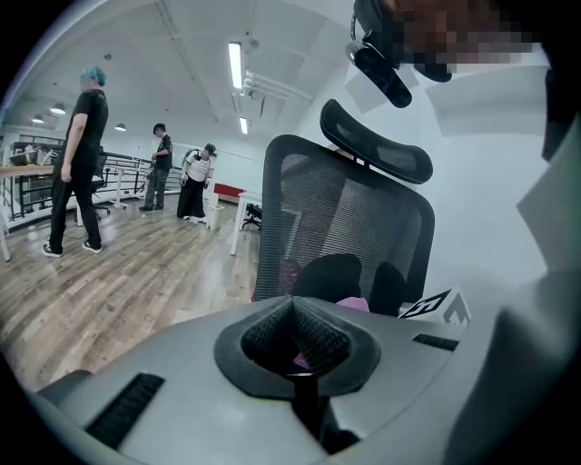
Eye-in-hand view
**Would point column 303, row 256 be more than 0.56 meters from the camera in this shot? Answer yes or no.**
No.

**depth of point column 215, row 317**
0.068 meters.

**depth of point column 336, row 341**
0.061 meters.

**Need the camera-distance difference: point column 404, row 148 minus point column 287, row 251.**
0.058 meters.

